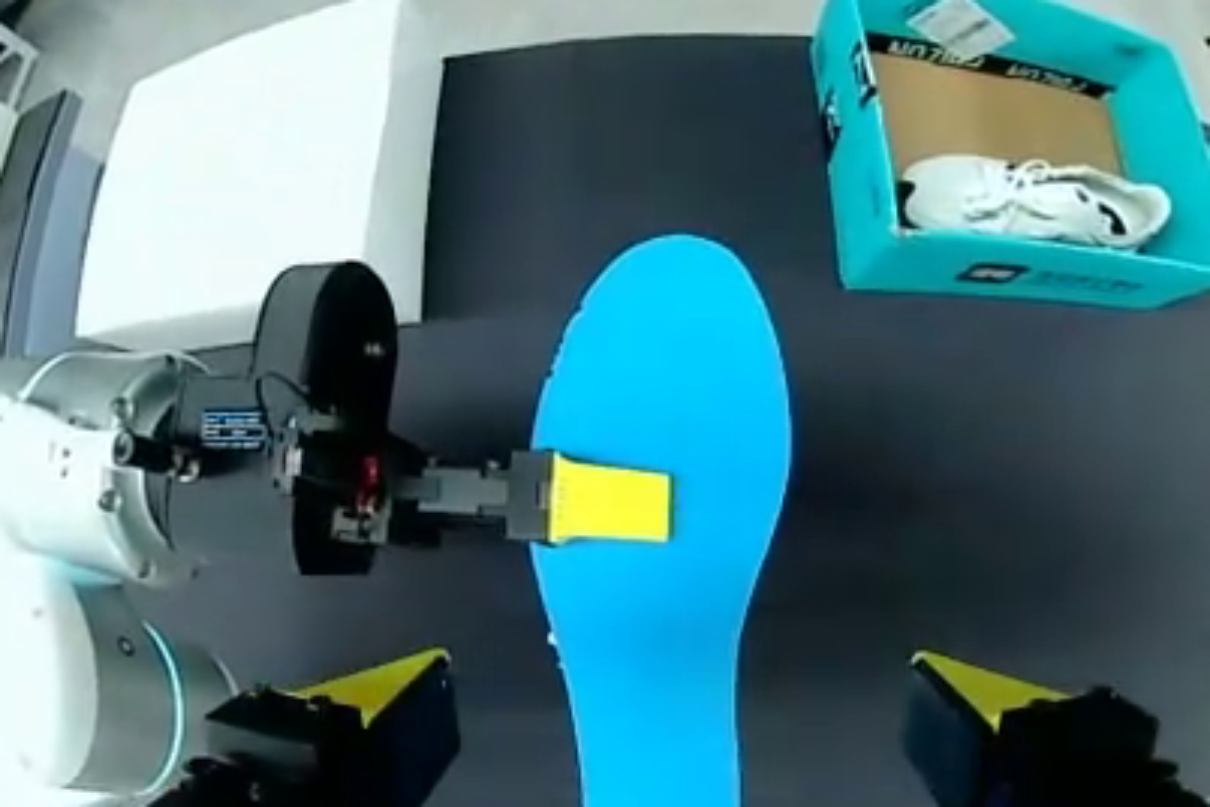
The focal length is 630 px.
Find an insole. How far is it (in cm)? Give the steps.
Location: (666, 567)
Edges: (533, 570), (759, 575)
Span in the image = √((759 - 533)² + (575 - 570)²) = 226 px
Real span ≈ 7.4 cm
Distance = focal length × real span / span in the image = 630 × 7.4 / 226 = 20.6 cm
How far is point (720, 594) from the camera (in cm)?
20.4
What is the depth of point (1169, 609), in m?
0.57
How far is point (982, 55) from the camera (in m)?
0.55
